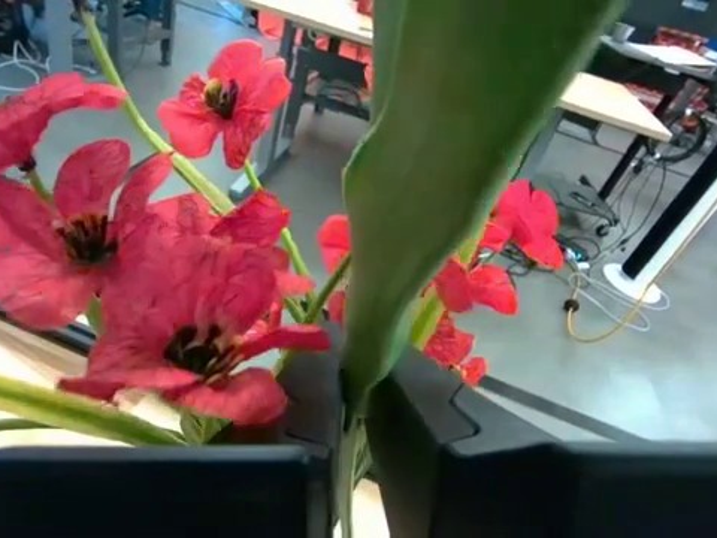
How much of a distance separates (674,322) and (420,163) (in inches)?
111.95

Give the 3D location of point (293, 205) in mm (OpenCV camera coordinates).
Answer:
(-318, -307, 2325)

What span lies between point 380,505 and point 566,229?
2.790 metres

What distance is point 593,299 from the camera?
2.422 m

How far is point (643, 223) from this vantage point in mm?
3143

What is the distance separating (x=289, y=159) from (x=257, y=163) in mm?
342

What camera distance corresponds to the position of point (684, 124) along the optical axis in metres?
2.609

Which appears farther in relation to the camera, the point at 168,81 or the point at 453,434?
the point at 168,81

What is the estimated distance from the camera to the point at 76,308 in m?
0.089

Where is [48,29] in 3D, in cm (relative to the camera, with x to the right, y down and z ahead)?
(-157.4, -122.0, 229.7)

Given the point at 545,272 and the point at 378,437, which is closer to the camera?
the point at 378,437

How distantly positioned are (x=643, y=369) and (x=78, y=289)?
238.6 cm

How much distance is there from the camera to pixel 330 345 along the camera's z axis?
0.090m

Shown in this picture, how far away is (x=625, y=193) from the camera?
345.3 cm

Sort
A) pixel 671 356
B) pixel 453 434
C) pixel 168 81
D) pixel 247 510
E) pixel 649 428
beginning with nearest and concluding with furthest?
pixel 247 510
pixel 453 434
pixel 649 428
pixel 671 356
pixel 168 81

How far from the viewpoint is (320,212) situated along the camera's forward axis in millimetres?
2342

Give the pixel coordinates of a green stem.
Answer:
(353, 447)

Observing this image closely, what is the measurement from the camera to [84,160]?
0.338 ft
